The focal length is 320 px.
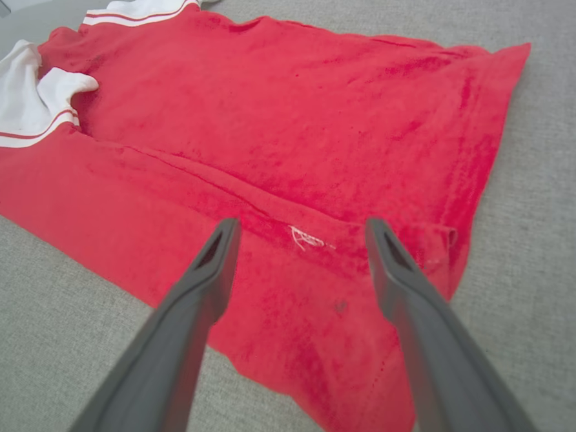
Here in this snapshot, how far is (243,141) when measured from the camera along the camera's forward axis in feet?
0.686

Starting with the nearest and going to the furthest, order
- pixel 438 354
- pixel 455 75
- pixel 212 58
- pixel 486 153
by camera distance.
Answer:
1. pixel 438 354
2. pixel 486 153
3. pixel 455 75
4. pixel 212 58

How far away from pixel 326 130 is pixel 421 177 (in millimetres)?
66

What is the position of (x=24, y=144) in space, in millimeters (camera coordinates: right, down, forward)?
(-215, -58, 257)

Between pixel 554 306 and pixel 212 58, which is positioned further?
pixel 212 58

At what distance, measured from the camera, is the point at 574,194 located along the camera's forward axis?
0.492 ft

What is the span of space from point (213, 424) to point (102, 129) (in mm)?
227

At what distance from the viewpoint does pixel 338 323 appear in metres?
0.148

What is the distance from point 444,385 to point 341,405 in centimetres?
8.7

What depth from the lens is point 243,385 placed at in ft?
0.498

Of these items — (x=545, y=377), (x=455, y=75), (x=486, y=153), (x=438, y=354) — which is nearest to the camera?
(x=438, y=354)

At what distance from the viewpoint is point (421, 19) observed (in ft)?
0.779

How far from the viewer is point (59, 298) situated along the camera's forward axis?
0.200m

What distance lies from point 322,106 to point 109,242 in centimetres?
16.1

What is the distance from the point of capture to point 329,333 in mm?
148

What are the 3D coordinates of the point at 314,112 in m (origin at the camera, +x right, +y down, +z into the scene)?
(0.017, -0.069, 0.207)

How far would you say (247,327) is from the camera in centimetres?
15.7

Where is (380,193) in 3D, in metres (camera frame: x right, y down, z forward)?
(0.050, -0.013, 0.170)

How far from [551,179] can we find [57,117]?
339mm

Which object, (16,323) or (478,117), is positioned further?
(16,323)

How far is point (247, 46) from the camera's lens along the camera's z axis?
0.261 m

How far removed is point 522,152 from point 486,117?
0.027 m

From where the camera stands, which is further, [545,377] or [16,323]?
[16,323]
